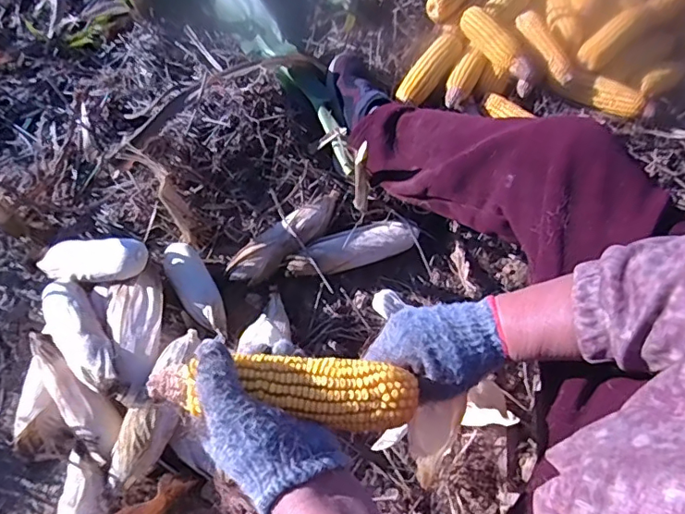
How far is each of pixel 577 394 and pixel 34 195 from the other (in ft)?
3.097

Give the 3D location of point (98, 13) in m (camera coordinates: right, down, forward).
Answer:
(-0.485, -0.484, 1.023)

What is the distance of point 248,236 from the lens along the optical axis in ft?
3.042

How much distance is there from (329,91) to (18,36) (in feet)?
2.420

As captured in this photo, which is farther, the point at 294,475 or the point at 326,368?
the point at 326,368

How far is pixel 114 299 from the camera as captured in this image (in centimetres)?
79.5

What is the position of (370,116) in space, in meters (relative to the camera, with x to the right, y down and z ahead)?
(0.046, -0.233, 0.858)

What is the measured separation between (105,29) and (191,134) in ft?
1.225

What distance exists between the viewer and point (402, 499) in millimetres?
720

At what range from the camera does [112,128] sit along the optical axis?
97.2 cm

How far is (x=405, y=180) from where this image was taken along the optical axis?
0.800 meters

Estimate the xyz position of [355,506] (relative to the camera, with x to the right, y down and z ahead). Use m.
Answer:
(0.009, 0.168, 0.348)

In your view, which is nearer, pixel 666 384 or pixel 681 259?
pixel 666 384

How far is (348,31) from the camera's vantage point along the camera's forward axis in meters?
1.057

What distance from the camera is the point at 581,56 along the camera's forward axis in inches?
37.87

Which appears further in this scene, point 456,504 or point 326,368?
point 456,504

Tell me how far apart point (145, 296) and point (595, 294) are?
63.2cm

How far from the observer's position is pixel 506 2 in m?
1.054

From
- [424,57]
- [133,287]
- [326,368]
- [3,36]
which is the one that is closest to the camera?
[326,368]

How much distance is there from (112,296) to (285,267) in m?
0.272

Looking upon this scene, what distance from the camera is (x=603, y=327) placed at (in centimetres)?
39.5

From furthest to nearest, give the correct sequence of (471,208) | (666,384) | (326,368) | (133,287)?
(133,287)
(471,208)
(326,368)
(666,384)

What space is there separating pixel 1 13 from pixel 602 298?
53.98 inches
